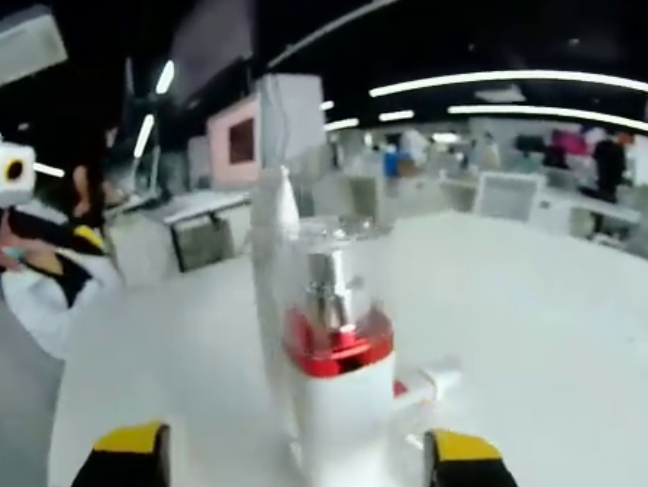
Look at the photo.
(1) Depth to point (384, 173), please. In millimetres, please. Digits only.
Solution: 3093
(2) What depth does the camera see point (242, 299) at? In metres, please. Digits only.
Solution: 0.45
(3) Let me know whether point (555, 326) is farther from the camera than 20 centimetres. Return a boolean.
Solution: true
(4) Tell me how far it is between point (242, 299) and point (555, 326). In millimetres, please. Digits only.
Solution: 447
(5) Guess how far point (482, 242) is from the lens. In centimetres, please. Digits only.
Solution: 67
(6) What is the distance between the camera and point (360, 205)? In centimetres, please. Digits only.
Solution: 359
